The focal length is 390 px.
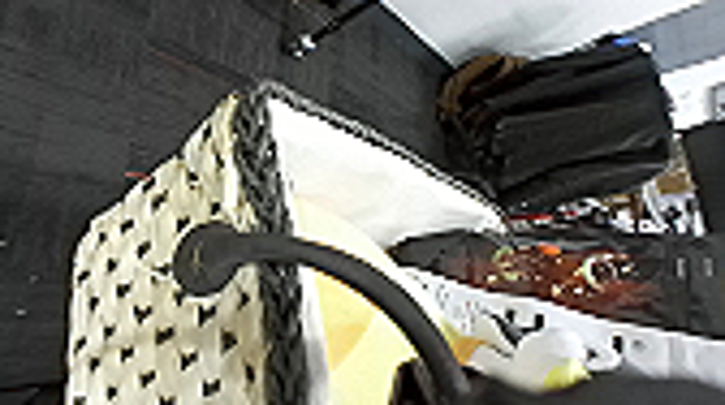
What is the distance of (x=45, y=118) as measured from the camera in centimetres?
74.6

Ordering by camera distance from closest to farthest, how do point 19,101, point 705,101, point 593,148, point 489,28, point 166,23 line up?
1. point 19,101
2. point 166,23
3. point 593,148
4. point 489,28
5. point 705,101

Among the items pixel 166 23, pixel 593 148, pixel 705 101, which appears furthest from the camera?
pixel 705 101

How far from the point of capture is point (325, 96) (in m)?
1.381

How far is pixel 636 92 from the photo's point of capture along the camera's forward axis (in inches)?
50.79

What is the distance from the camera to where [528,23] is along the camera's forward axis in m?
1.681

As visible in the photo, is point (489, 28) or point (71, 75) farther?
point (489, 28)

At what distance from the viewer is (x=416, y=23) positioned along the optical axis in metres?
1.695

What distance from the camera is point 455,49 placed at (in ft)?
5.998

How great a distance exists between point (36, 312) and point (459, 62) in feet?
6.145

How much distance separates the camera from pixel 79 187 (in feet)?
2.521

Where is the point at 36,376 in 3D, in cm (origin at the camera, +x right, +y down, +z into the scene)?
(-56.6, 28.9, 67.8)

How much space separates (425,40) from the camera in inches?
70.10

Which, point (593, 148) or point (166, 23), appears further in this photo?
point (593, 148)

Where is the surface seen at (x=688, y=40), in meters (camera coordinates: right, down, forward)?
(1.580, -0.827, 1.835)

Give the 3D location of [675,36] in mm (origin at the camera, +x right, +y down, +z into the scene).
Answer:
(1499, -837, 1812)

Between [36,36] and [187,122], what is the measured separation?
1.055ft

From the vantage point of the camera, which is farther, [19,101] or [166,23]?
[166,23]

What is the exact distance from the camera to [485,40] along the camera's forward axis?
1781mm

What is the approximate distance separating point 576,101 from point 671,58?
1.008 m

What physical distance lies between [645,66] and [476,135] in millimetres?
820

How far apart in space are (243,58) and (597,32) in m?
1.569

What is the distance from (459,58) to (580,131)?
2.505 feet
